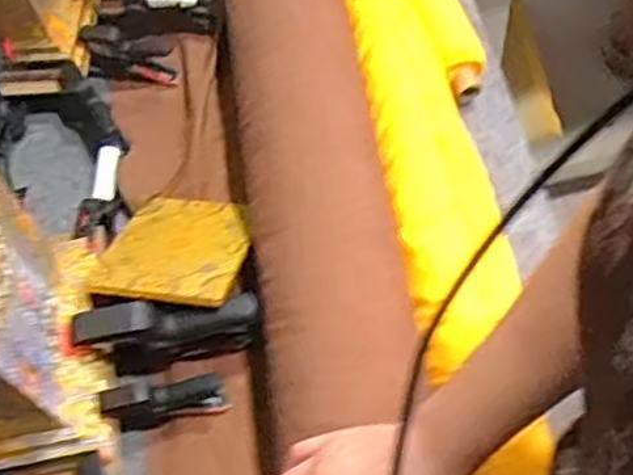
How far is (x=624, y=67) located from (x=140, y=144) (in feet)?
3.980

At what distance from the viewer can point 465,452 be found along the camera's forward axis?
0.523 metres

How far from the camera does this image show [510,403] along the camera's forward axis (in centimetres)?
51.6

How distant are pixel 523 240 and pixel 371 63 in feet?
0.755

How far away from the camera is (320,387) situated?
0.645 meters

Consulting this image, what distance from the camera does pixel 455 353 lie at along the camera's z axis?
717 millimetres

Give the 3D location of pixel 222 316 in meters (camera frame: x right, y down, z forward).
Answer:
(-0.082, 0.069, 0.712)

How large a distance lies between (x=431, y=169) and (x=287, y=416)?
275 millimetres

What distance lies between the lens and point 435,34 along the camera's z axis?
0.867m

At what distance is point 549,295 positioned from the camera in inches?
20.11

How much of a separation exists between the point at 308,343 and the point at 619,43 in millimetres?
1342

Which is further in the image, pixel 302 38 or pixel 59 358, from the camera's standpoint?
pixel 302 38

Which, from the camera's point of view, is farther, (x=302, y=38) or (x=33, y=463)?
(x=302, y=38)

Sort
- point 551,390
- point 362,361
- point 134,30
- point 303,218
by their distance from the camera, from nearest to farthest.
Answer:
point 551,390
point 362,361
point 303,218
point 134,30

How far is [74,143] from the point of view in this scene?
0.899m

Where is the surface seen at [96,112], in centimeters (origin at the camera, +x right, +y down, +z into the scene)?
(-23.3, -13.3, 85.7)

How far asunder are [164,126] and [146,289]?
291 mm

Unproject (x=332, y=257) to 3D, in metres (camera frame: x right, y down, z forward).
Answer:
(0.013, 0.016, 0.675)

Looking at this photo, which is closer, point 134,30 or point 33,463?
point 33,463

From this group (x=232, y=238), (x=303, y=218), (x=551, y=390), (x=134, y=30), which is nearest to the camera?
(x=551, y=390)

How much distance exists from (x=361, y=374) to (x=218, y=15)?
1.584 ft

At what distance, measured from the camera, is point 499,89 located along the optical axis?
86.2 centimetres

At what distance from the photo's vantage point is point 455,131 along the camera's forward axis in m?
0.807
